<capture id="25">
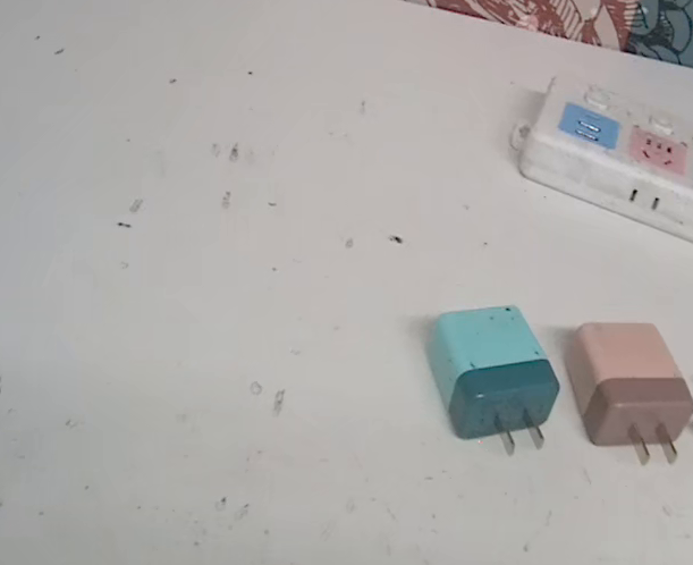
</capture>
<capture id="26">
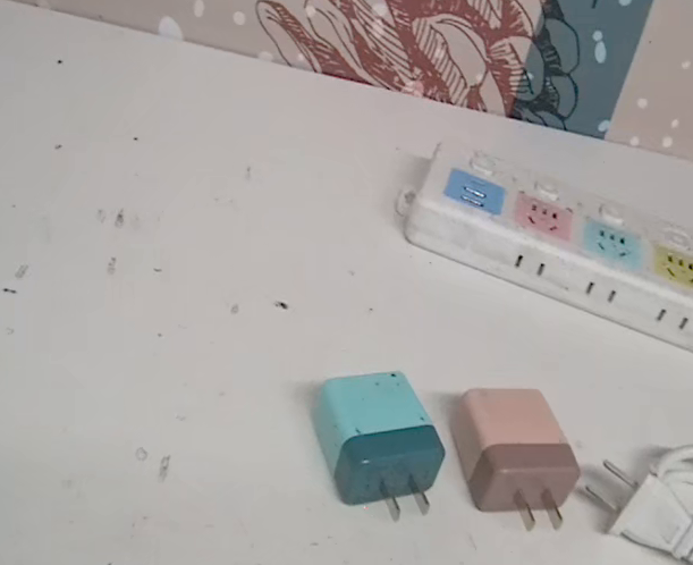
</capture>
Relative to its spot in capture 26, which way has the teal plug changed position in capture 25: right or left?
Right
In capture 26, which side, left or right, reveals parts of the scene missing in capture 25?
Right
